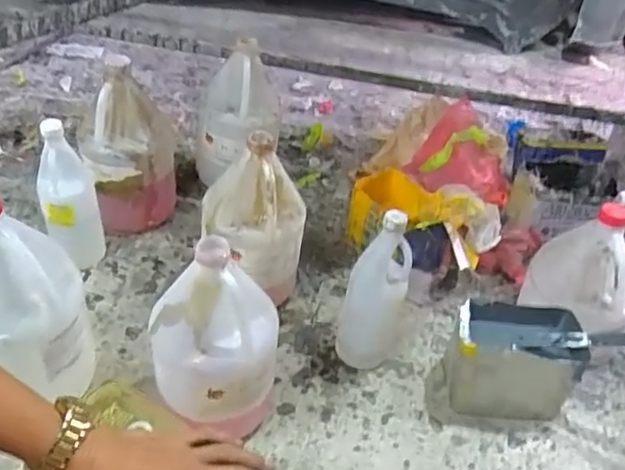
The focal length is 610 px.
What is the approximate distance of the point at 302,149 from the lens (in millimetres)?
1350

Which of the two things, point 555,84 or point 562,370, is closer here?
point 562,370

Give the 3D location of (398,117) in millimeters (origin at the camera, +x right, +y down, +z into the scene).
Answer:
(209, -287, 1486)

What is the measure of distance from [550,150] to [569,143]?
0.053 m

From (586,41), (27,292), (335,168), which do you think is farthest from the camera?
(586,41)

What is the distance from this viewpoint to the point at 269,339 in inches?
29.58

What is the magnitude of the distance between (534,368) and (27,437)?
0.608 meters

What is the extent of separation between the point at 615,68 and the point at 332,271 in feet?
4.033

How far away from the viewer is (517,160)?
1202 mm

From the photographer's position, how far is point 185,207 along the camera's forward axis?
1.161 m

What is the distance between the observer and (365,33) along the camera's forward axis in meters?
1.855

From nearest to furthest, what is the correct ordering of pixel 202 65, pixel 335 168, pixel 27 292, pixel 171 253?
pixel 27 292, pixel 171 253, pixel 335 168, pixel 202 65

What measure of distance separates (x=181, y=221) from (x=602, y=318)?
73.3 cm

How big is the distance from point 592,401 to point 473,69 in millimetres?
1109

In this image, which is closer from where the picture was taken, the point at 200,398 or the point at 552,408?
the point at 200,398

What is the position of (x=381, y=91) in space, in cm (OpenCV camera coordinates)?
(17.4, -36.5, 155.1)

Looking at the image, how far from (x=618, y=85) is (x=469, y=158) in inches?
28.98

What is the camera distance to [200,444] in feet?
1.706

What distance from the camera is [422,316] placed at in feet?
3.295

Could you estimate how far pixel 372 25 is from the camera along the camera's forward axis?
1.865 m

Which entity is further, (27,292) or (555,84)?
(555,84)

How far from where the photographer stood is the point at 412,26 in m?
1.850

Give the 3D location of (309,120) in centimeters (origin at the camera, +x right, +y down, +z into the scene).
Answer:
(-0.8, -26.5, 141.9)
